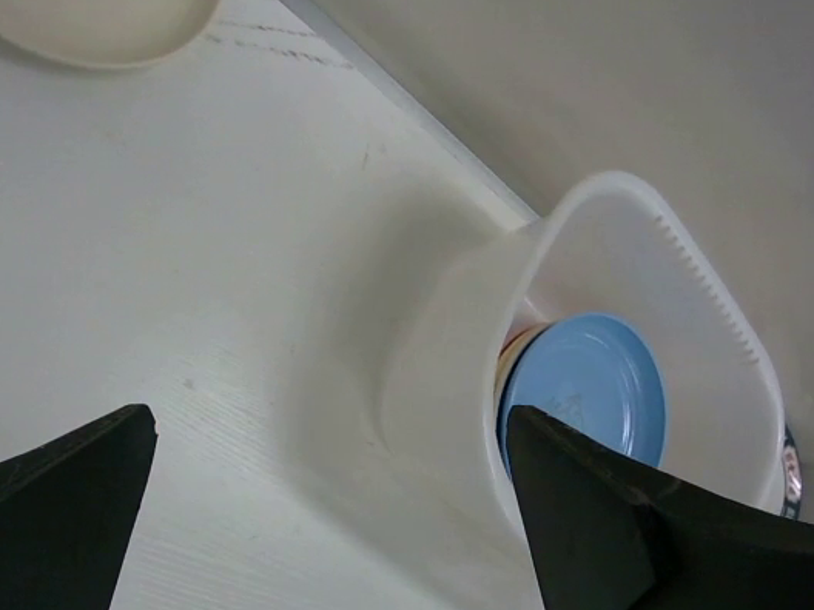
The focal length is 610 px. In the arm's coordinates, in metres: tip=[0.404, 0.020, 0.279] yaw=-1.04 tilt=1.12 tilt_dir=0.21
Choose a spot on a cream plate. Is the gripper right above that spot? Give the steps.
Cream plate: at (91, 20)
Going straight down, the gripper lands at: (120, 428)
Offset right in the picture ≈ -0.033 m
Offset up in the picture ≈ 0.255 m
Picture right, in the arm's axes = (cos(yaw), sin(yaw)) = (cos(-1.04), sin(-1.04)) = (0.506, -0.862)
Picture up, in the arm's axes = (-sin(yaw), cos(yaw)) = (0.862, 0.506)
Move = offset right × picture right + offset up × picture up = -0.033 × (0.506, -0.862) + 0.255 × (0.862, 0.506) = (0.203, 0.157) m
New position = tip + move = (0.404, 0.020) + (0.203, 0.157) = (0.607, 0.177) m
Distance to move = √(0.203² + 0.157²) = 0.257 m
Lined up (within 0.02 m)? 0.257 ≥ 0.02, so no
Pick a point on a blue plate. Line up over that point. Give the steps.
Blue plate: at (589, 373)
Going straight down, the gripper lands at: (120, 428)
Offset right in the picture ≈ 0.380 m
Offset up in the picture ≈ 0.047 m
Picture right, in the arm's axes = (cos(yaw), sin(yaw)) = (cos(-1.04), sin(-1.04)) = (0.506, -0.862)
Picture up, in the arm's axes = (-sin(yaw), cos(yaw)) = (0.862, 0.506)
Move = offset right × picture right + offset up × picture up = 0.380 × (0.506, -0.862) + 0.047 × (0.862, 0.506) = (0.233, -0.304) m
New position = tip + move = (0.404, 0.020) + (0.233, -0.304) = (0.637, -0.284) m
Distance to move = √(0.233² + (-0.304)²) = 0.383 m
Already lined up (within 0.02 m)? 0.383 ≥ 0.02, so no
